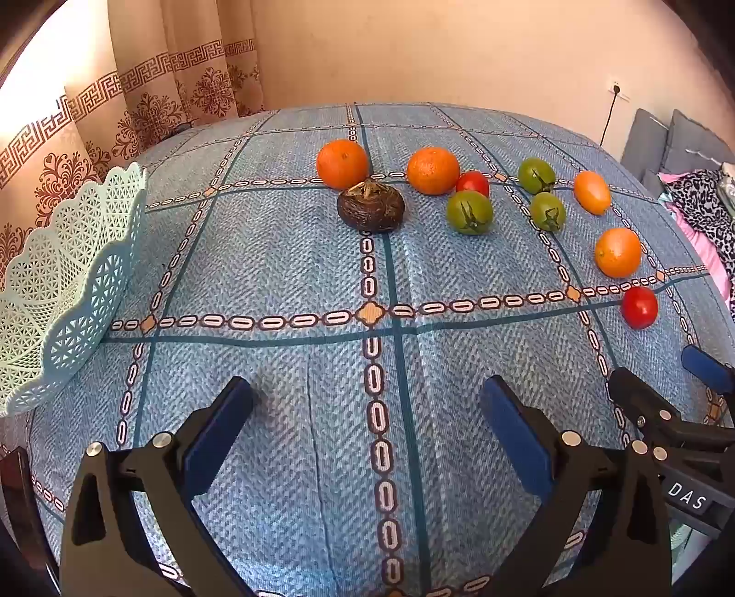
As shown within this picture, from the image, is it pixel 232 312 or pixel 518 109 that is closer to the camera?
pixel 232 312

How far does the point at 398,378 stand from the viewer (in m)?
0.113

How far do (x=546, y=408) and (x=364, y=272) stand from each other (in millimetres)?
114

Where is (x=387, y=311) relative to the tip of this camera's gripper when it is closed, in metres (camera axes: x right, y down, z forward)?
(0.011, -0.030, 0.002)

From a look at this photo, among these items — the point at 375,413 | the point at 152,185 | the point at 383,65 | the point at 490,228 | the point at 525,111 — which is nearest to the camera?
the point at 375,413

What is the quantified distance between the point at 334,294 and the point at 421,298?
4.3 centimetres

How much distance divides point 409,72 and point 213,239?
1.001 meters

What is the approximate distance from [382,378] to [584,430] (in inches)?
4.00

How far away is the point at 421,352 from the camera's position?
120mm

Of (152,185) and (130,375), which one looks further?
(152,185)

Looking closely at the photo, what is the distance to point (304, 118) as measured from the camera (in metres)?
0.314

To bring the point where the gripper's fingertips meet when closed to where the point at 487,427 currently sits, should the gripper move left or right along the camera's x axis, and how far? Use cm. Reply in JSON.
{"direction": "right", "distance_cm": 5.1}

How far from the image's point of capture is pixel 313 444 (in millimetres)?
98

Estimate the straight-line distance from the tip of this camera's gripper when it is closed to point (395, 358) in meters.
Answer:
0.021

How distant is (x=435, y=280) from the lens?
0.473 ft

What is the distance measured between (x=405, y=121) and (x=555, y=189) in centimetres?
19.7

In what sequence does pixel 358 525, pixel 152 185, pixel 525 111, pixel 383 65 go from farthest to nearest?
pixel 525 111
pixel 383 65
pixel 152 185
pixel 358 525

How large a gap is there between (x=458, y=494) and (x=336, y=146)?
0.213 m

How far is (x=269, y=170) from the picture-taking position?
0.215 m

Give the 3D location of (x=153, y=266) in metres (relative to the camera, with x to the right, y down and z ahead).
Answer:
(-0.146, -0.024, 0.155)

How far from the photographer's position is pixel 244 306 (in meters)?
0.135

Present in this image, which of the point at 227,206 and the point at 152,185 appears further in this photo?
the point at 152,185

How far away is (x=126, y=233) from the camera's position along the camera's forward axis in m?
0.099

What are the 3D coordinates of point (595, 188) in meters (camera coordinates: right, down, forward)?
(0.202, -0.098, 0.170)

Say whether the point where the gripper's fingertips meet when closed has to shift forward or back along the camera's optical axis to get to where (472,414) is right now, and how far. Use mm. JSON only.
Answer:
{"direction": "back", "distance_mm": 27}

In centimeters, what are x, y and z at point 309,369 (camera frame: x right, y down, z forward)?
(-2.3, 2.9, 11.7)

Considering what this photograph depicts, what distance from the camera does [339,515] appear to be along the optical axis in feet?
0.267
